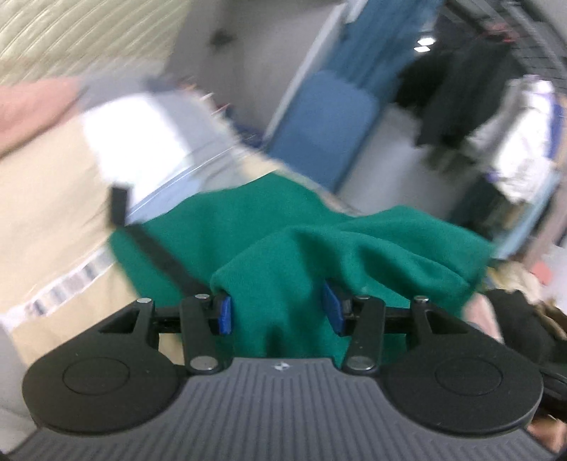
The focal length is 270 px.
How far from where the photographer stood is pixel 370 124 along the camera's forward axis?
6.520 feet

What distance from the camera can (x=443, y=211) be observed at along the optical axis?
226.4cm

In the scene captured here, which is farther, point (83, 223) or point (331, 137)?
point (331, 137)

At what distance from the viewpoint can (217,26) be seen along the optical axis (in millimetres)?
960

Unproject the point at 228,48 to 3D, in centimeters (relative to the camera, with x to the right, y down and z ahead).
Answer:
(-28.3, -88.8, 109.7)

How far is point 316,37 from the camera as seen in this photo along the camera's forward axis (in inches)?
40.34

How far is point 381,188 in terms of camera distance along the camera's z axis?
7.489ft

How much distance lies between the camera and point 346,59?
1.718 meters

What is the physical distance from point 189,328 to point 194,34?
1.200 metres

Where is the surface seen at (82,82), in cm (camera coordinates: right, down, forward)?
(-32.0, -22.6, 28.0)

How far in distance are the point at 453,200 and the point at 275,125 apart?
1938 mm

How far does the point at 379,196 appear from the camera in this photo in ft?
7.612

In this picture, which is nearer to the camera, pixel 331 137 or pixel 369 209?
pixel 331 137

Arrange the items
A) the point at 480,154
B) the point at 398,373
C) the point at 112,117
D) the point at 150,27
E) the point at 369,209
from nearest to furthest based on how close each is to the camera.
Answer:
the point at 398,373, the point at 112,117, the point at 150,27, the point at 480,154, the point at 369,209

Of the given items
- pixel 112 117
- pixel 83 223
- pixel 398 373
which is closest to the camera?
pixel 398 373

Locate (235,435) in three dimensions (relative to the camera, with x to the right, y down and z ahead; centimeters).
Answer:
(-0.9, 4.0, 3.8)

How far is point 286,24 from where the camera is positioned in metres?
1.011

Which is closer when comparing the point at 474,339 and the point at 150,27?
the point at 474,339

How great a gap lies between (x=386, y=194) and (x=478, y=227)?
35.84 inches

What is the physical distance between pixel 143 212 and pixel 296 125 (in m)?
1.042

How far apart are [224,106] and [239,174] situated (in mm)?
778

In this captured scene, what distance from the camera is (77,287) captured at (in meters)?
0.224

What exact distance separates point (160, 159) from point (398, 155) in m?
2.151
